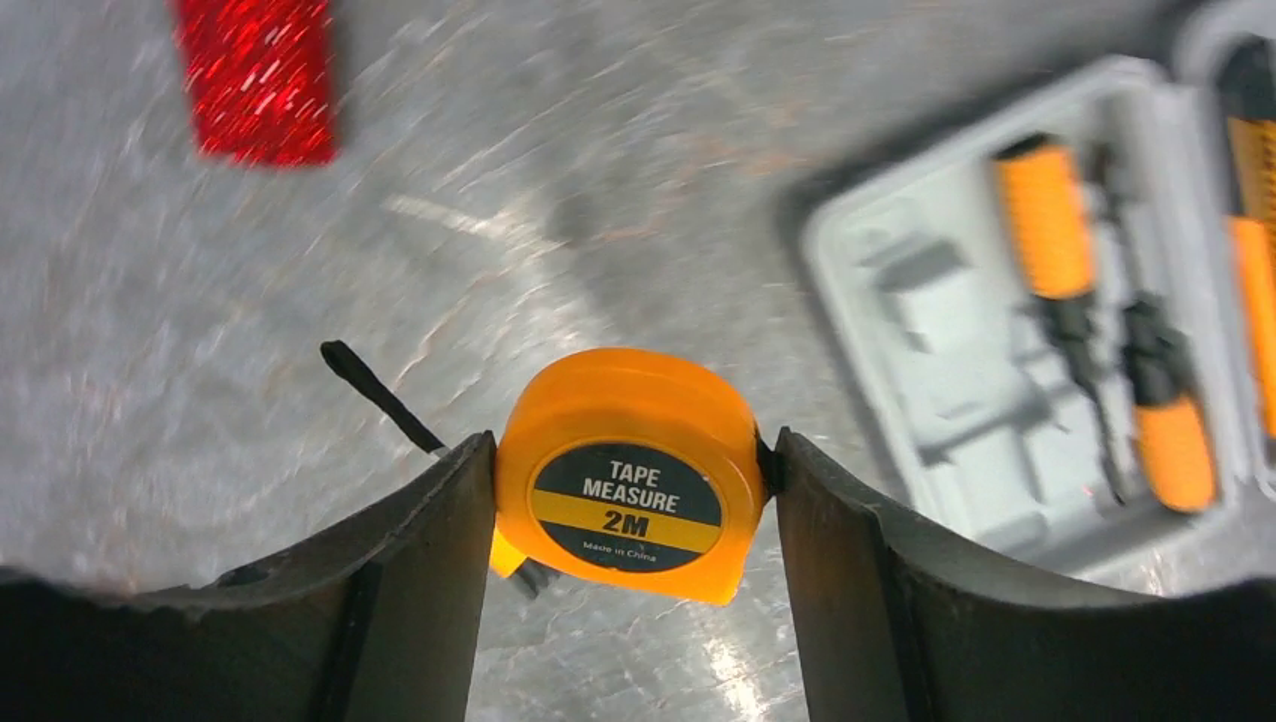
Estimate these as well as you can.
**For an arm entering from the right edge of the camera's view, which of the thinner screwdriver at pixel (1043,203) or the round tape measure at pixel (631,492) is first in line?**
the thinner screwdriver

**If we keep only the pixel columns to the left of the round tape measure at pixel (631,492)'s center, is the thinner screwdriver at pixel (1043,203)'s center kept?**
no

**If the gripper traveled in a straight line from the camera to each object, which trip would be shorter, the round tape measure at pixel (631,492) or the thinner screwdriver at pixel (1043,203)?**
the round tape measure

